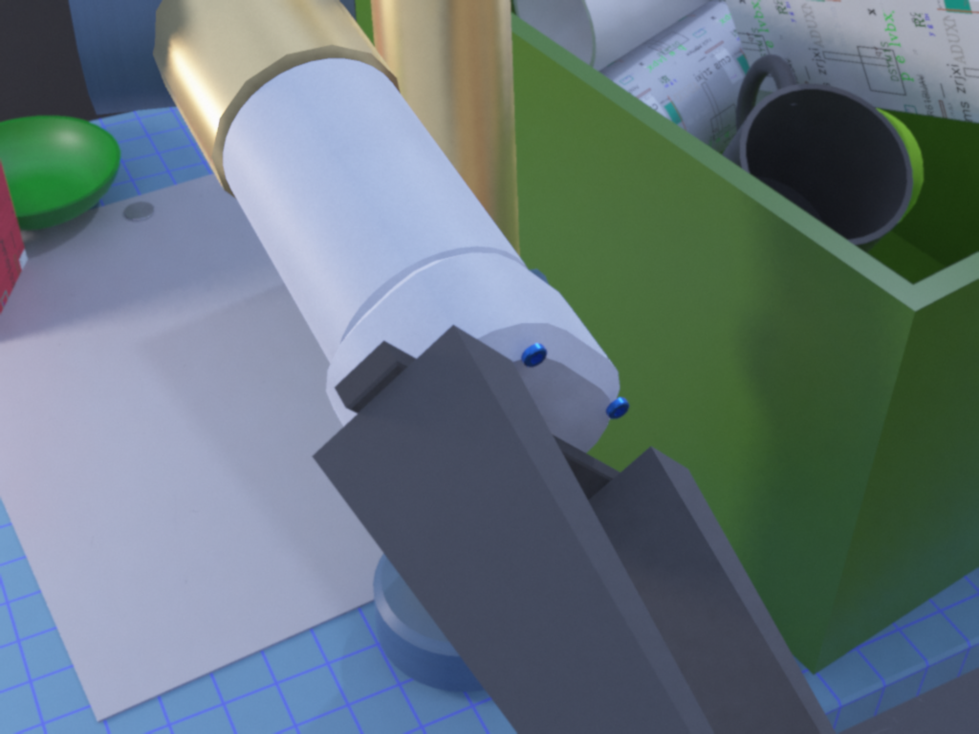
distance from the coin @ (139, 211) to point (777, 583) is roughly 0.50 metres
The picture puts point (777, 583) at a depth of 0.64 metres.
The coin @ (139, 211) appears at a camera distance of 0.91 metres.
